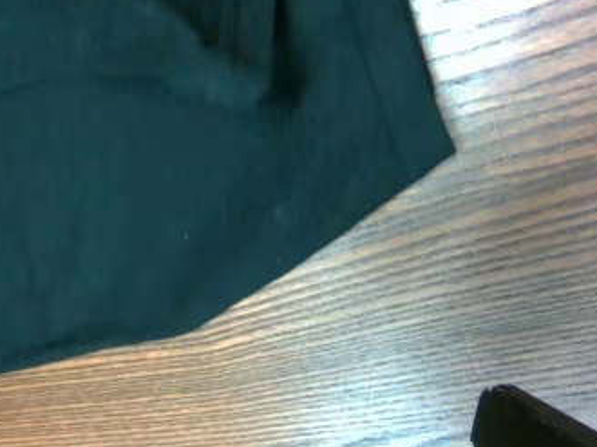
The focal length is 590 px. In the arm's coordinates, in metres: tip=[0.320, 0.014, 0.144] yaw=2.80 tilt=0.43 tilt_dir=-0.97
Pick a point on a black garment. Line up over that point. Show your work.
Black garment: at (35, 100)
Where the gripper would land: (349, 223)
Error right in the image ≈ -0.151 m
Error up in the image ≈ 0.048 m
Image right, in the arm's axes = (cos(yaw), sin(yaw)) = (cos(2.80), sin(2.80)) = (-0.942, 0.335)
Image up, in the arm's axes = (-sin(yaw), cos(yaw)) = (-0.335, -0.942)
Move = error right * image right + error up * image up = -0.151 * (-0.942, 0.335) + 0.048 * (-0.335, -0.942) = (0.126, -0.096) m
Target = tip + move = (0.320, 0.014) + (0.126, -0.096) = (0.446, -0.082) m
Length of the move = sqrt(0.126^2 + (-0.096)^2) = 0.158 m
Lined up before moving (within 0.02 m)? 0.158 >= 0.02, so no
